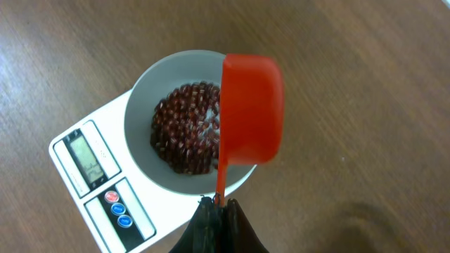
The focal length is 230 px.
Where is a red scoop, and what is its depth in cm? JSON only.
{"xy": [252, 90], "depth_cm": 9.9}
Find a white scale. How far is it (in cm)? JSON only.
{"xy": [133, 211], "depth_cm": 23.6}
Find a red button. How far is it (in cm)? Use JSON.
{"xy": [111, 196], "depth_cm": 23.9}
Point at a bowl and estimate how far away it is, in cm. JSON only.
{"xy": [191, 66], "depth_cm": 20.7}
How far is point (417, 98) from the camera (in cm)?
28.5
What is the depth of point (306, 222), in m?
0.258
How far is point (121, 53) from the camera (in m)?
0.285
